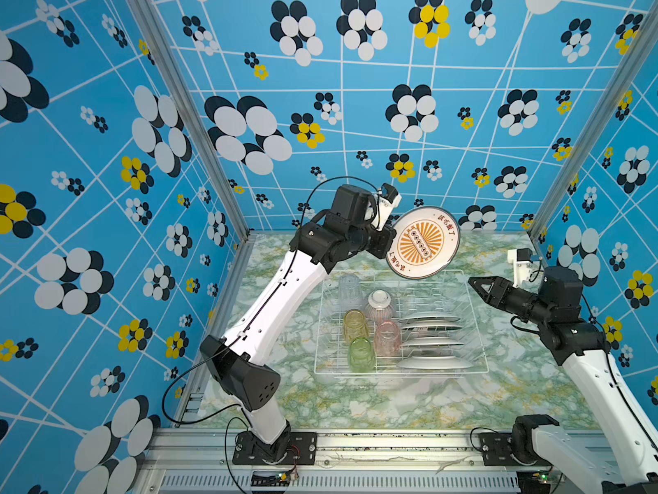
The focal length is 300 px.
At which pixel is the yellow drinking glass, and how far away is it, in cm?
(354, 322), 93.6 cm
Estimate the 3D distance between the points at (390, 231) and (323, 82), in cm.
51.9
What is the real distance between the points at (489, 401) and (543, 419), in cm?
16.3
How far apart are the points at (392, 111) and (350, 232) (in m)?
0.520
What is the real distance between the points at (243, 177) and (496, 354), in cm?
102.0
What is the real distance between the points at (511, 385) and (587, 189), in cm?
65.4
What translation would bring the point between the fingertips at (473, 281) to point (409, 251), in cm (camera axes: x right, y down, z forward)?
-15.3, -7.4, 2.4
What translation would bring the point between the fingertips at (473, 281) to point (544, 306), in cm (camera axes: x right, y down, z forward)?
9.4, 4.0, -14.2
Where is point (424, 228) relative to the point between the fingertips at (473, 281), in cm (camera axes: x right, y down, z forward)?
-12.0, -13.0, 0.2
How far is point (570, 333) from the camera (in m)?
0.526
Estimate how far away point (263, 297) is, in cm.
46.6
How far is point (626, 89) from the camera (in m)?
0.807
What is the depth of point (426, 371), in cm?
87.9
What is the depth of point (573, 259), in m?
1.032
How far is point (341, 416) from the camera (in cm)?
80.3
